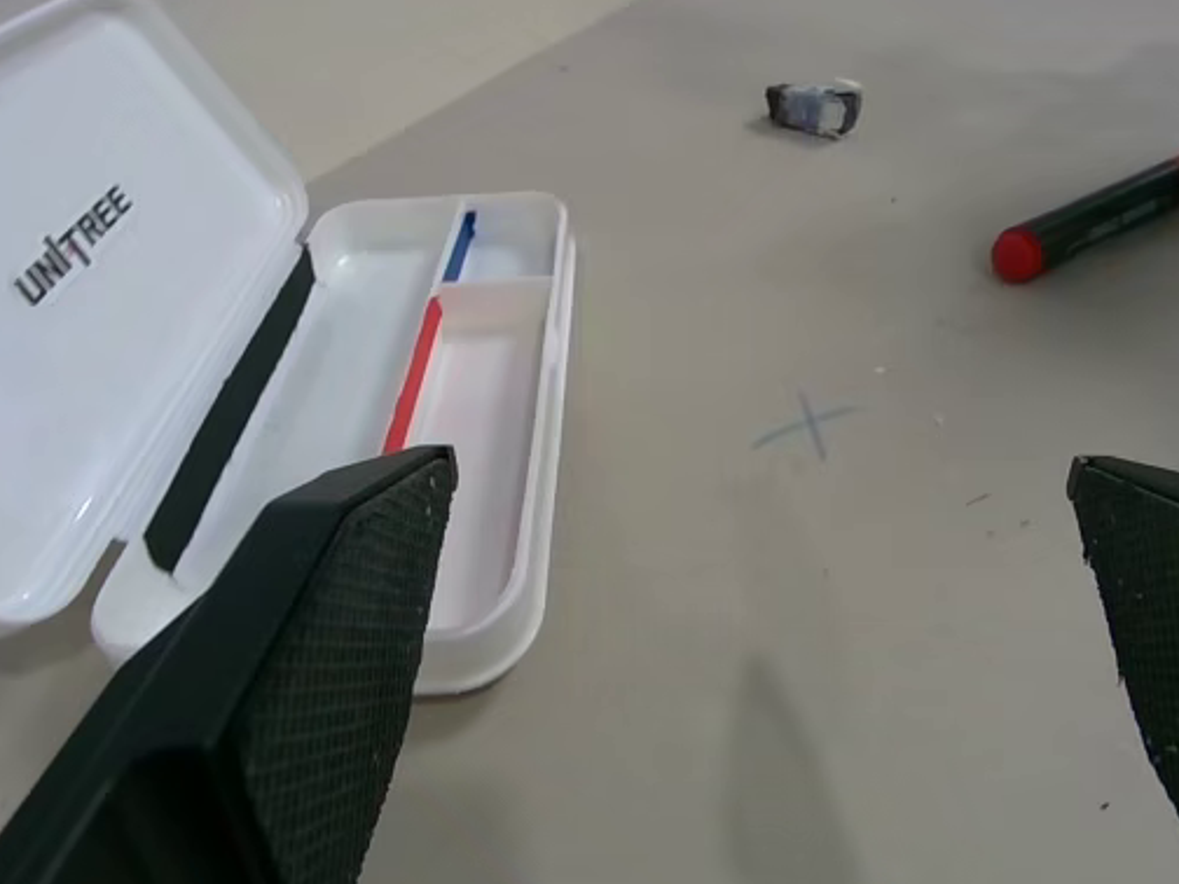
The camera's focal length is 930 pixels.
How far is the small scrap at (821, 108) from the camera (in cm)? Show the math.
Actual span ≈ 4.1 cm
Opposite edges: (770, 108), (859, 108)
Span in pixels = 859 - 770 = 89 px
Distance = focal length × actual span / span in pixels = 930 × 4.1 / 89 = 42.8 cm
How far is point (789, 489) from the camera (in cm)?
23.3
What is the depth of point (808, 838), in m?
0.166
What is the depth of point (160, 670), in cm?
6.2
